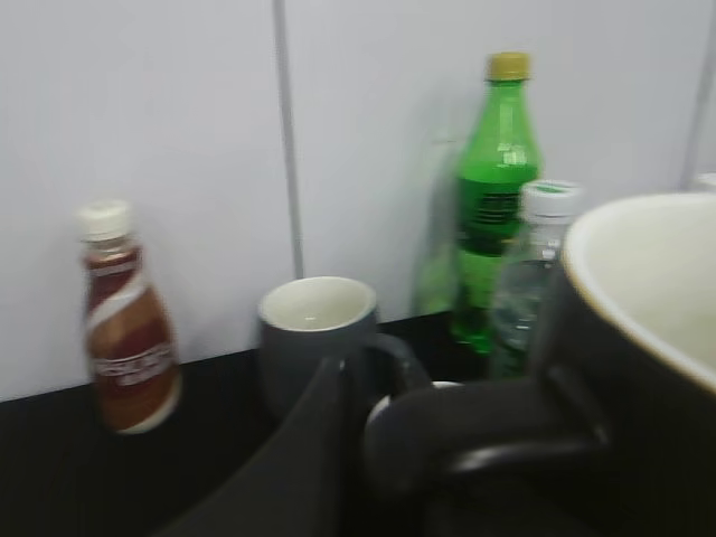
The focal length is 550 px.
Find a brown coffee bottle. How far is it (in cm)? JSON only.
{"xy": [126, 324], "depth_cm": 36.1}
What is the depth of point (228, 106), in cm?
39.6
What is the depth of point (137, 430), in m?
0.380
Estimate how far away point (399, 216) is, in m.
0.472
